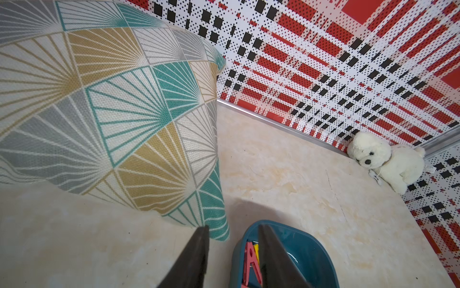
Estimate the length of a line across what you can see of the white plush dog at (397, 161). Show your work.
Physical span ≈ 26.4 cm
Opposite edges: (359, 132), (419, 177)
Apparent span = √((419 - 359)² + (177 - 132)²) = 75 px
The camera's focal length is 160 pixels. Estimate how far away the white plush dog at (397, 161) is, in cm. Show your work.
Distance from the camera = focal length · physical span / apparent span = 160 · 26.4 / 75 = 56.3 cm
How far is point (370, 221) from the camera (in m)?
0.464
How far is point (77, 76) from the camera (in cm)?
15.1
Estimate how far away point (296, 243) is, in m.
0.306
